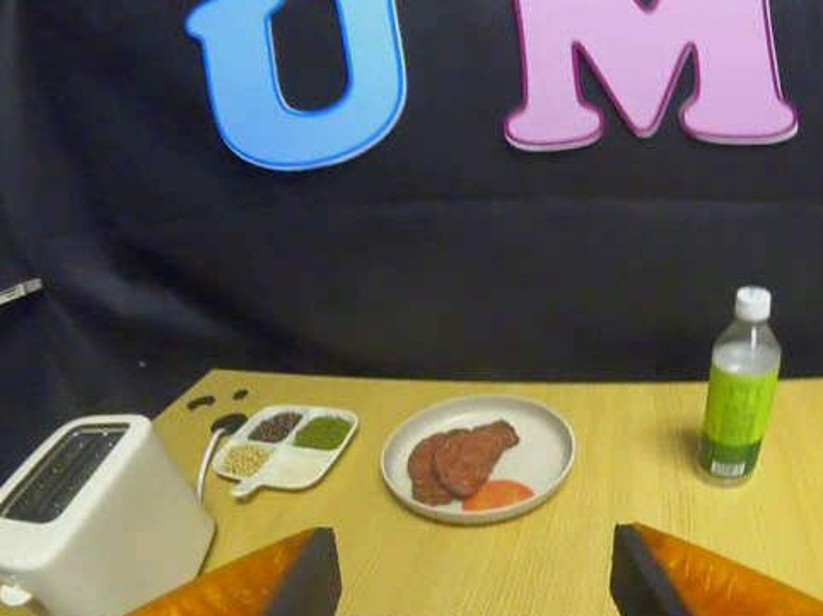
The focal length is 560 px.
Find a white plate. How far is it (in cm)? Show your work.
Pixel: (536, 459)
Endpoints: (381, 460), (571, 460)
Size in pixels = 571 - 381 = 190 px
Real size ≈ 20.1 cm
Distance from the camera = focal length * real size / size in pixels = 560 * 20.1 / 190 = 59.2 cm
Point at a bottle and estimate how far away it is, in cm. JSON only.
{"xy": [748, 354], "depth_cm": 43.4}
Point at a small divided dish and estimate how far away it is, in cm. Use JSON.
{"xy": [286, 447], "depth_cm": 62.4}
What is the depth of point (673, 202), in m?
0.640
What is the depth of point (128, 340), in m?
0.913
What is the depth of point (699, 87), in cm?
56.9
